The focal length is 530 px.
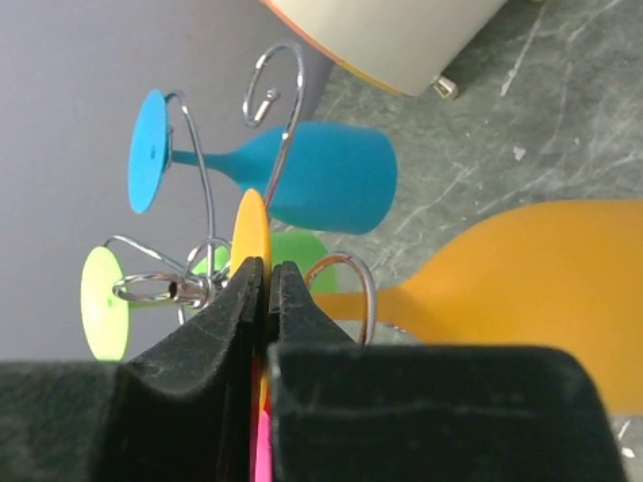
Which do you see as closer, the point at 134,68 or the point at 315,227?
the point at 315,227

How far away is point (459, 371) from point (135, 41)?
660mm

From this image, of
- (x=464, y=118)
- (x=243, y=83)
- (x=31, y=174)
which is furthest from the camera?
(x=243, y=83)

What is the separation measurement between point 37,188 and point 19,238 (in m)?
0.067

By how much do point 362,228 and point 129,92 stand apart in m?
0.393

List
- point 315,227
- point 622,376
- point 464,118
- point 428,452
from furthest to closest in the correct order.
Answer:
point 464,118 → point 315,227 → point 622,376 → point 428,452

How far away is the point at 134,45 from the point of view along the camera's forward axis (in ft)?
1.984

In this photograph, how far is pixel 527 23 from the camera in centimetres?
51.7

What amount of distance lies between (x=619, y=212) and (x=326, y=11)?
296 mm

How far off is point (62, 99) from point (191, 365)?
607 millimetres

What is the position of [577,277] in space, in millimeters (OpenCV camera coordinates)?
(82, 12, 176)

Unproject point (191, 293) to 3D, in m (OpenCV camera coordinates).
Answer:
(-0.063, 0.025, 0.255)

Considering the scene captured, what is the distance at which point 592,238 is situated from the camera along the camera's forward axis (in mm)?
185

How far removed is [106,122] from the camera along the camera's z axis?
0.624m

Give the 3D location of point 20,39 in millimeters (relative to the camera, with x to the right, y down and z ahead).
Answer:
(-322, -215, 536)

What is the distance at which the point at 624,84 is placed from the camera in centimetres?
44.4

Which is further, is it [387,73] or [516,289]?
[387,73]

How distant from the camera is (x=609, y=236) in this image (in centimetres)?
18.6

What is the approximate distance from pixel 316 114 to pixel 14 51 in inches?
14.99

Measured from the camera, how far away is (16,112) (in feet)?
1.851

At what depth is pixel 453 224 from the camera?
1.801 feet

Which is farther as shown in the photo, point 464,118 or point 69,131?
point 69,131

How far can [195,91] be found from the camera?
26.45 inches
